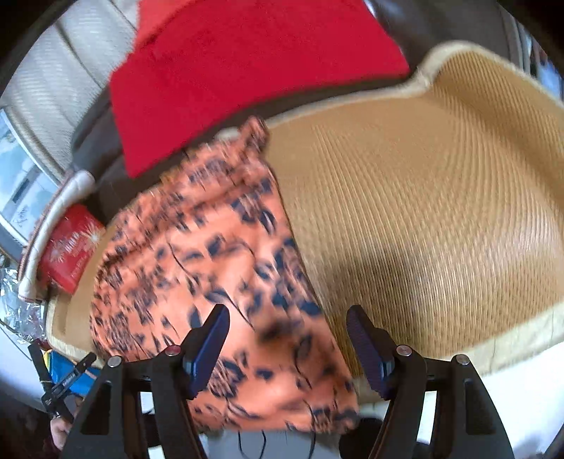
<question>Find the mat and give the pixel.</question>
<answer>(423, 219)</answer>
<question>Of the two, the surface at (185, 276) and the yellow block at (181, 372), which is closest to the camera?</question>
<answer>I don't see the yellow block anywhere in the frame.</answer>
